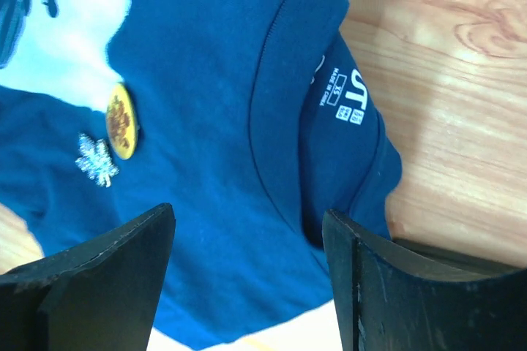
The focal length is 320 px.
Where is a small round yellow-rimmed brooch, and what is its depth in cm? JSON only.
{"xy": [121, 123], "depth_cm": 18.1}
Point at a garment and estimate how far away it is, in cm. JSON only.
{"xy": [266, 150], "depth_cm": 15.4}
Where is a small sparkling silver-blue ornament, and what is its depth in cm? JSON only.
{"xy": [95, 164], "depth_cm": 21.9}
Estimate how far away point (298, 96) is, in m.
0.140
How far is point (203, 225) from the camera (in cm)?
20.2
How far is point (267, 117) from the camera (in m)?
0.147
